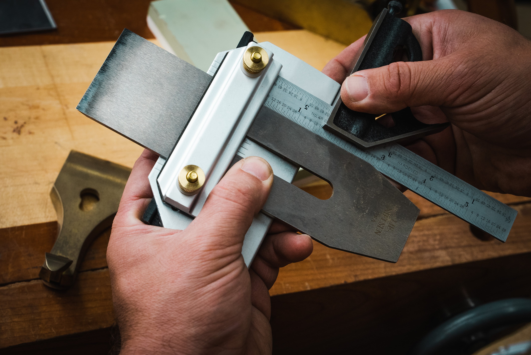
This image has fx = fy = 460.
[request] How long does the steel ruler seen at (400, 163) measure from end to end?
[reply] around 15.2 cm
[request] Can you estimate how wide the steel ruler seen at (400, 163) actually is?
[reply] roughly 1.7 cm
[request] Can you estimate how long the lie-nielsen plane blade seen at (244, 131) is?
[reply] 17.7 cm.
